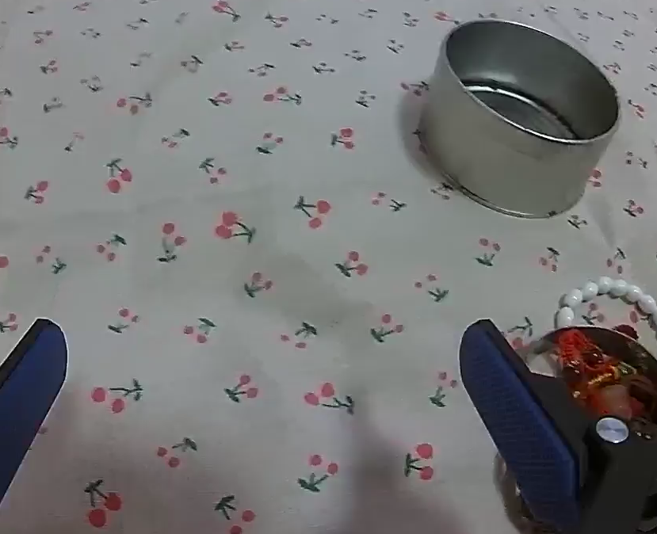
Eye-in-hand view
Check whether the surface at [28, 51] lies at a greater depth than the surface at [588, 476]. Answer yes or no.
yes
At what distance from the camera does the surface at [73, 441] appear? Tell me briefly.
150 mm from the camera.
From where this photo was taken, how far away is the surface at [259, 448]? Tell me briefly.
Approximately 157 mm.
